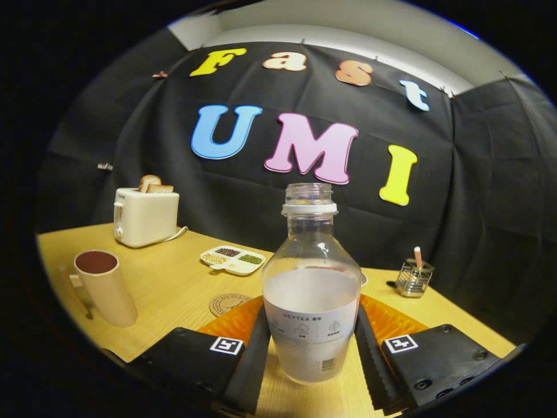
For this image, is the camera closer to the wooden table located at <170, 290> or not, when compared with pixel <321, 178>? Reply YES or NO.
Answer: YES
Give the 3D distance separating the wooden table located at <170, 290> and the round cork coaster located at <226, 302>.
Answer: Approx. 11.1 centimetres
distance from pixel <205, 332> to pixel <321, 178>?
Answer: Approx. 70.6 centimetres
